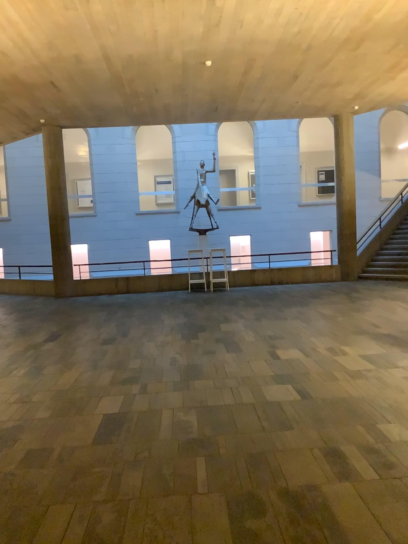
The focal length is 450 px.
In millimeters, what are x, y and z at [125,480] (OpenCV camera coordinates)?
(-494, 1360, 2867)

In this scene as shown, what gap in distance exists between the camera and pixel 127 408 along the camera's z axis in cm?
405

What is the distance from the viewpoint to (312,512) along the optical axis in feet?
8.07

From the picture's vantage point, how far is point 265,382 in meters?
4.57

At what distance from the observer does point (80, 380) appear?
4.88m

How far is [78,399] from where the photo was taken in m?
4.31

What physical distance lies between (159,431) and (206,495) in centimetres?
95

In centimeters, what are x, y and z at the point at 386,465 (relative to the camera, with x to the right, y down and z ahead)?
(118, 129, 291)

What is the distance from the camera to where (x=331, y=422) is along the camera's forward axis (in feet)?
11.7

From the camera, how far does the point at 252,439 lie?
3332 millimetres

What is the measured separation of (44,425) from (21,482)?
901mm

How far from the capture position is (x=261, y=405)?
3.97 meters

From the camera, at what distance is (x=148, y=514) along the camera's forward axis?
2520 millimetres

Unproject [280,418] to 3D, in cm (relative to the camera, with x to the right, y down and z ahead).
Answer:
(63, 125, 369)
